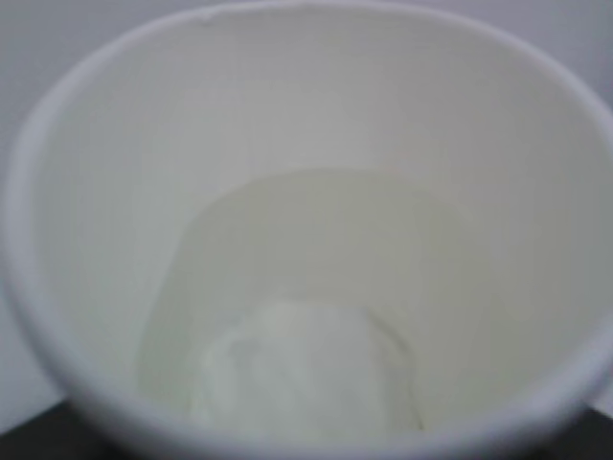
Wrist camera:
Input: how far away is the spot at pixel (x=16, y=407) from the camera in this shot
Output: ~38.2 cm.
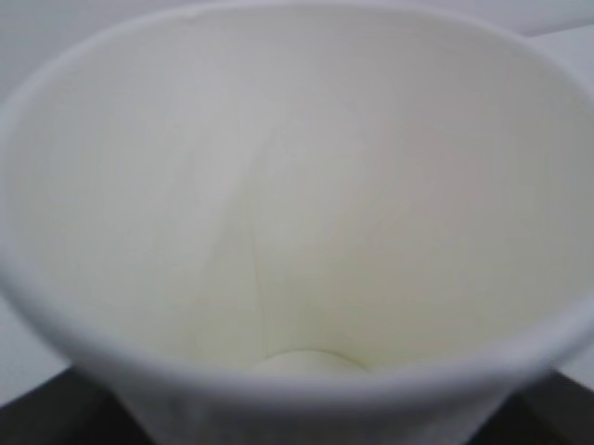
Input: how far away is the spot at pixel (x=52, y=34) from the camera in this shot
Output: ~32.8 cm.
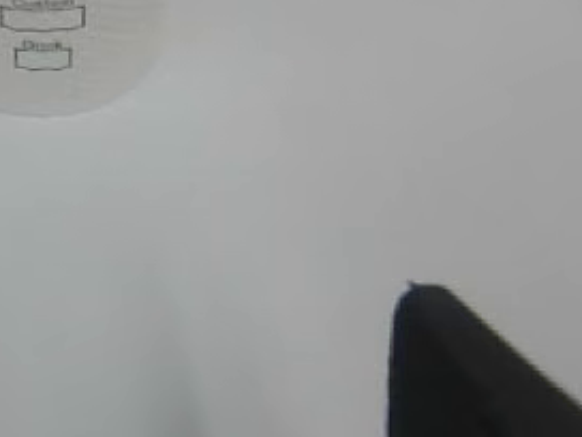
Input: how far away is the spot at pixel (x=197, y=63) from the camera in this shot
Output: ~25.1 cm.
